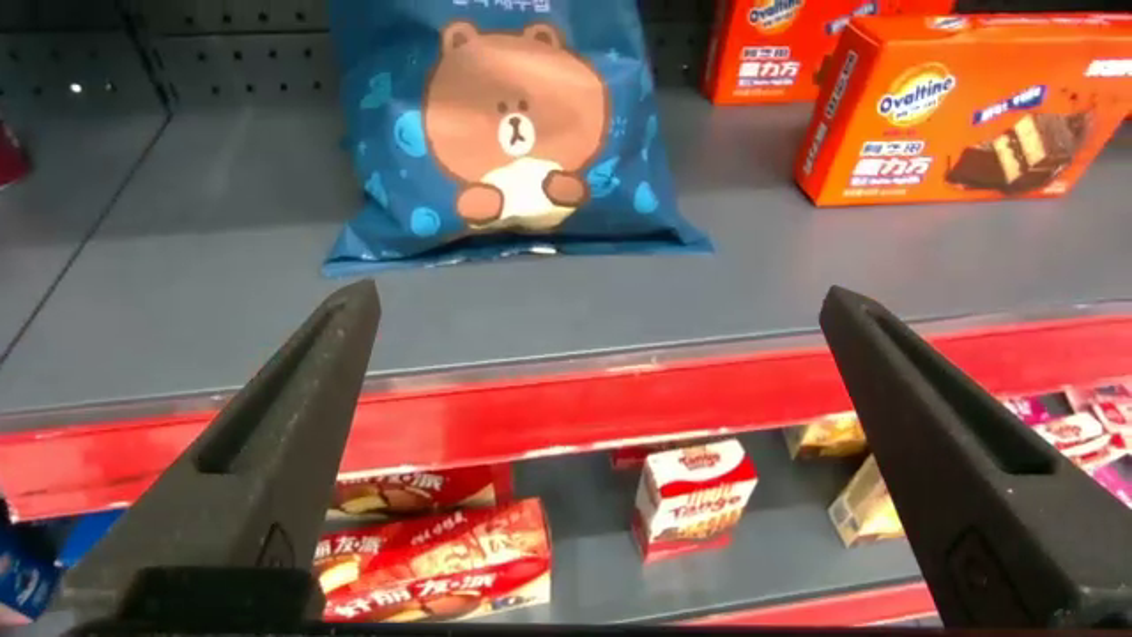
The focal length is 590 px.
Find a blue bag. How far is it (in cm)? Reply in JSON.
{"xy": [504, 140], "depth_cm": 28.6}
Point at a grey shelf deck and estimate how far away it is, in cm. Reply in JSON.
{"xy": [190, 285], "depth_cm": 30.3}
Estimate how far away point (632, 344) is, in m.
0.274
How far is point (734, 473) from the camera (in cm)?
57.1
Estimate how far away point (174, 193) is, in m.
0.364
